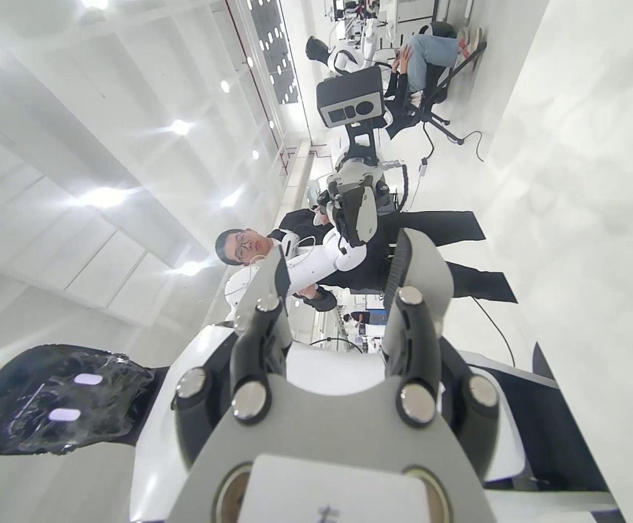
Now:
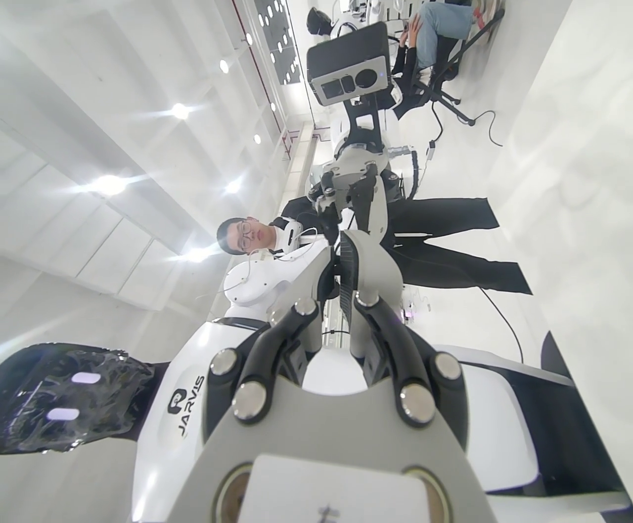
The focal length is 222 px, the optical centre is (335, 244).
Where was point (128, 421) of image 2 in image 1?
[127, 424]
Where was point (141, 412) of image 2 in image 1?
[141, 414]
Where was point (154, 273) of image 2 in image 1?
[145, 286]
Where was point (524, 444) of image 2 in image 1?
[511, 435]
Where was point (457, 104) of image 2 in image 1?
[446, 124]
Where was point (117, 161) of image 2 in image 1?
[115, 174]
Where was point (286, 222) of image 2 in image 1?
[283, 233]
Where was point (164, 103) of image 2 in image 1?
[165, 120]
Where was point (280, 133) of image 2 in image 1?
[278, 149]
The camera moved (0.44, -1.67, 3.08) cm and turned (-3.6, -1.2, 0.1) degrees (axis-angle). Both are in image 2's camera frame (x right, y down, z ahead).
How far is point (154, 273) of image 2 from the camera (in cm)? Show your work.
Same point in image 1: (145, 286)
Lens distortion: small
Without the rotation = (145, 286) rotated by (3.6, 1.2, -0.1) degrees = (155, 271)
Shift in y = 271 - 273 = -2 px, too small to triangulate
Estimated depth ~ 352.8 cm
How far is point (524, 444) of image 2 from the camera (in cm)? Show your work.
Same point in image 1: (511, 435)
Lens distortion: small
Without the rotation = (511, 435) rotated by (3.6, 1.2, -0.1) degrees = (510, 414)
Shift in y = 414 - 444 = -30 px
Pixels from centre = 414 - 244 = 170 px
Depth = (focal length * move down - pixels from centre * move ahead) / shift = (222 * (-1.67) - 170 * 3.08) / (-30) = (-370.74 - 523.6) / (-30) = -894.34 / (-30) = 29.8 cm
